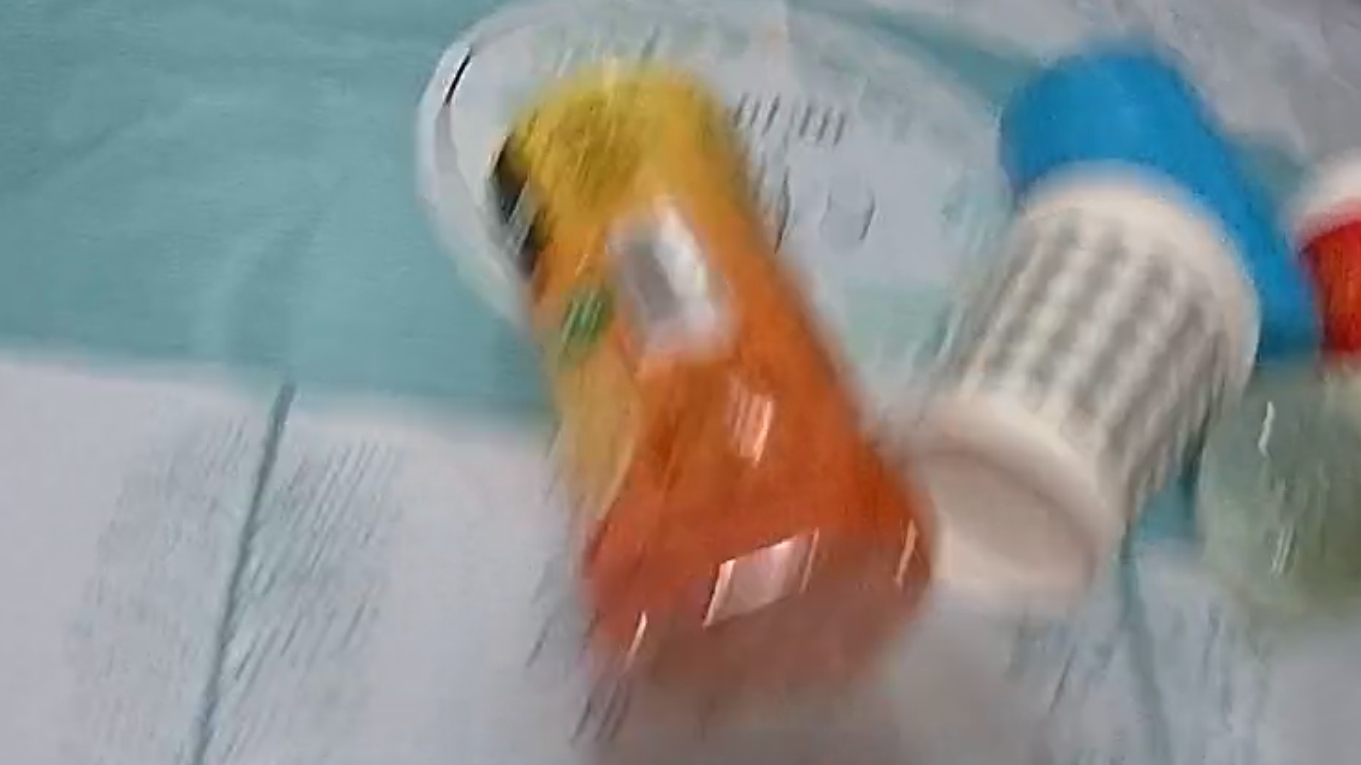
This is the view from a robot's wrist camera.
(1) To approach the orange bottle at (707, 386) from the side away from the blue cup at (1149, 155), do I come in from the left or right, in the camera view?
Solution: Left.
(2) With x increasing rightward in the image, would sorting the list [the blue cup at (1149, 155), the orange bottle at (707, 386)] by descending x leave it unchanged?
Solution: Yes.
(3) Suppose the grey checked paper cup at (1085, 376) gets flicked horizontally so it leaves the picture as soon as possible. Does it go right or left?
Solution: Right.
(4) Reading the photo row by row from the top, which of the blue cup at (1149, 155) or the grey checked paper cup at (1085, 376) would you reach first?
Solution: The blue cup.
